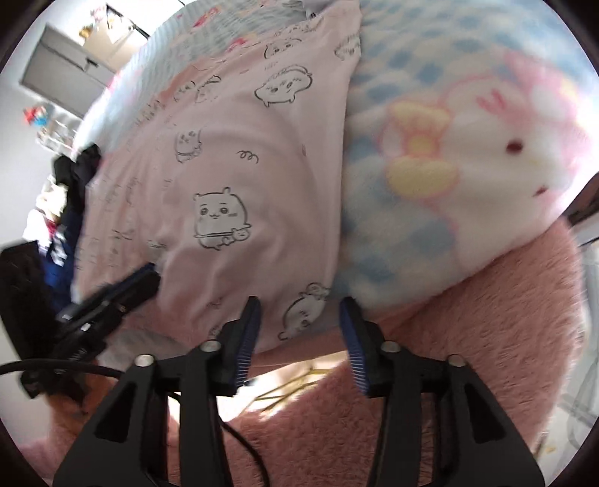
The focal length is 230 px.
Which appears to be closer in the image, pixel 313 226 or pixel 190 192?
pixel 313 226

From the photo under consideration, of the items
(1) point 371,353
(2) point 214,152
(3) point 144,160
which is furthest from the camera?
(3) point 144,160

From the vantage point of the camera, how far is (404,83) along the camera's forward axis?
0.09 m

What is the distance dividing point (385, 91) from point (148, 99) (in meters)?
0.50

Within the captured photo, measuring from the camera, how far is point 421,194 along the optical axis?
0.09 metres

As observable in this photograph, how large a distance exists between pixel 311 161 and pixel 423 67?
0.09 meters

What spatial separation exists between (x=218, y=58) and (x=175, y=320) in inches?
13.39

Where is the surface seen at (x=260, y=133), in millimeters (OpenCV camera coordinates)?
(-23, -70, 133)

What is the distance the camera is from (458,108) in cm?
7.5

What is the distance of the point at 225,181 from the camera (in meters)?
0.14

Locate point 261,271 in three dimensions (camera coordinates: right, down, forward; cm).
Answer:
(-2.0, 1.5, 12.5)

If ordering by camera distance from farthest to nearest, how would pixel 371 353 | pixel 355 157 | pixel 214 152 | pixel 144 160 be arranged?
pixel 144 160 → pixel 214 152 → pixel 355 157 → pixel 371 353

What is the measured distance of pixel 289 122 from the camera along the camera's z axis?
0.418 ft

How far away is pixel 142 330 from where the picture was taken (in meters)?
0.18

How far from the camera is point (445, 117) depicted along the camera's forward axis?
8.0 centimetres

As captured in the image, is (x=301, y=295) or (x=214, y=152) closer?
(x=301, y=295)

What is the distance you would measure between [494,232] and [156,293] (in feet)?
0.74

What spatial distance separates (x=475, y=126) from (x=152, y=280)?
0.23m

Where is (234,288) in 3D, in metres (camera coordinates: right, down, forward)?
(-0.038, 0.027, 0.132)

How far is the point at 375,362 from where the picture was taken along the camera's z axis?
0.232 ft

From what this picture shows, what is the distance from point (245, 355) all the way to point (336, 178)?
9.1 centimetres

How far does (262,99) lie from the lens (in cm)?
14.1

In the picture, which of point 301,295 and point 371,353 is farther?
point 301,295
